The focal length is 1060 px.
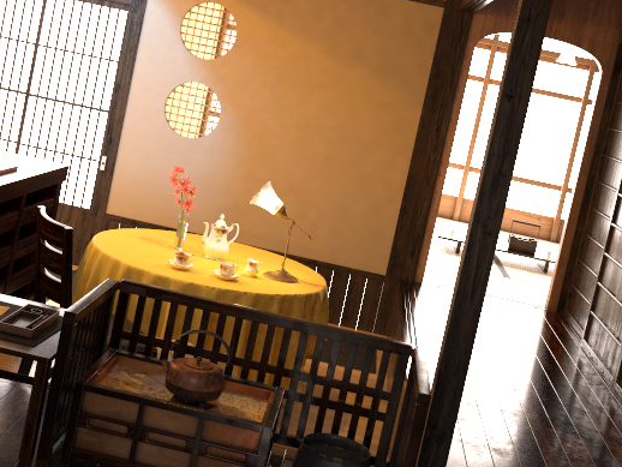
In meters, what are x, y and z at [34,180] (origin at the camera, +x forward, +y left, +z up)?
(5.71, 1.49, 0.29)

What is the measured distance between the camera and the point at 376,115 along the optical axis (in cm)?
773

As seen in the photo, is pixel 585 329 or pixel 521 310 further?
pixel 521 310

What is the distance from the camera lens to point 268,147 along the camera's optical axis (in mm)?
7823

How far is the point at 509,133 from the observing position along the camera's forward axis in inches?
151

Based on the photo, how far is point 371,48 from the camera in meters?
7.66

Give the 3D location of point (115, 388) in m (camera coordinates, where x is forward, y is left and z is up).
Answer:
(3.43, 0.62, -0.49)

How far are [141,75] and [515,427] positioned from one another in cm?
415

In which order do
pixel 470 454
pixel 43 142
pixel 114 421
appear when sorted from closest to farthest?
pixel 114 421 < pixel 470 454 < pixel 43 142

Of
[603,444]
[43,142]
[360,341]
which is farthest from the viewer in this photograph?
[43,142]

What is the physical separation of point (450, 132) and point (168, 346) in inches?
164

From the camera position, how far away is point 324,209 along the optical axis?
7.86 m

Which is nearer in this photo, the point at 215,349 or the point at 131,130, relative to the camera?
the point at 215,349

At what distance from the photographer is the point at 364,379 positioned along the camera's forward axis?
3.98m

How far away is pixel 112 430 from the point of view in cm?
345

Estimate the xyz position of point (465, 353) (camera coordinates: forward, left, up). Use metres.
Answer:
(3.97, -0.57, -0.44)

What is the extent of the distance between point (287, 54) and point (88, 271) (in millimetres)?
2762

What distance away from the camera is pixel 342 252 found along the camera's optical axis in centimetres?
790

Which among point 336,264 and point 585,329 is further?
point 336,264

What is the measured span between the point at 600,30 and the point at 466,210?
465cm

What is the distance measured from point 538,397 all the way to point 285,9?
11.6 feet

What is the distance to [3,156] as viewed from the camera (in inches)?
241

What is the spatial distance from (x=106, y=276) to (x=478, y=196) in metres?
2.30
